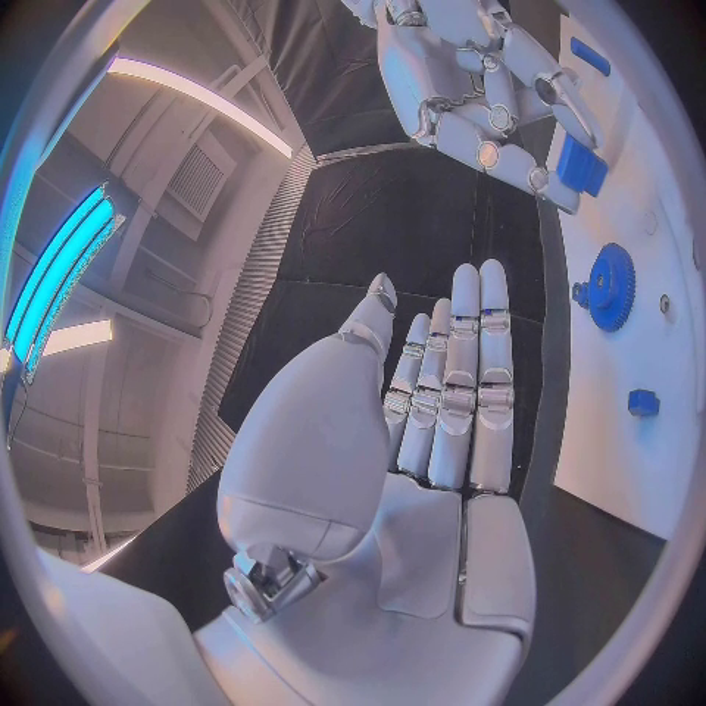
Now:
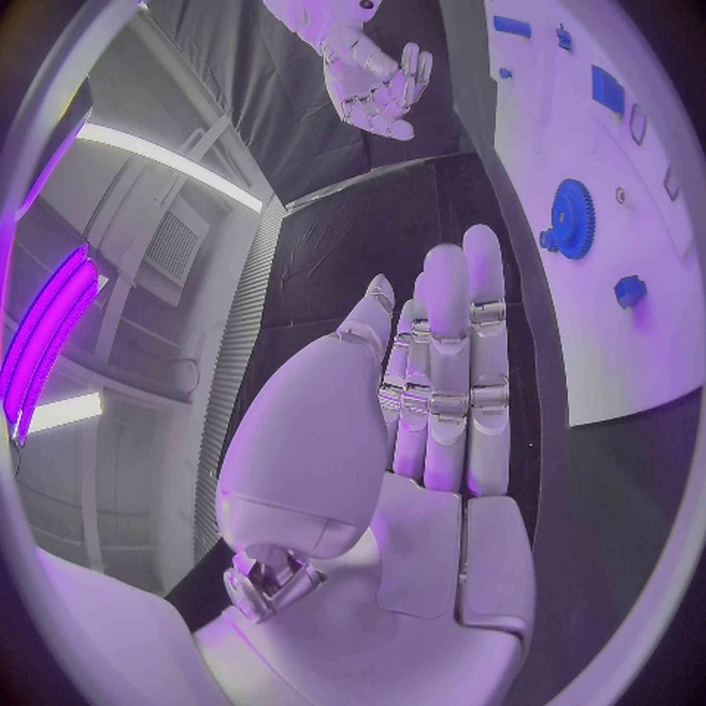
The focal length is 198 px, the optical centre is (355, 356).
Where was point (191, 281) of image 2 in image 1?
[213, 218]
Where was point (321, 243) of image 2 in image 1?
[348, 204]
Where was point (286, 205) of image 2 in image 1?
[317, 156]
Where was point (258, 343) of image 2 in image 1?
[272, 292]
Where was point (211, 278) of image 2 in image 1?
[232, 217]
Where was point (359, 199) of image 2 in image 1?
[394, 167]
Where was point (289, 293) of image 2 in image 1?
[309, 248]
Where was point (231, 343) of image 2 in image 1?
[246, 287]
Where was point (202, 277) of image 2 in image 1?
[224, 215]
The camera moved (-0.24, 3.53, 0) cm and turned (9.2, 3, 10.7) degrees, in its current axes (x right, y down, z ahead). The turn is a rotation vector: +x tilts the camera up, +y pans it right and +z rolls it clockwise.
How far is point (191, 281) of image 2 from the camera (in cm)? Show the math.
Match in image 1: (213, 218)
Lens distortion: too large to triangulate
Estimated depth ~ 158.6 cm
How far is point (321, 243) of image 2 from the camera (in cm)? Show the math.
Match in image 1: (348, 204)
Lens distortion: too large to triangulate
Estimated depth ~ 106.2 cm
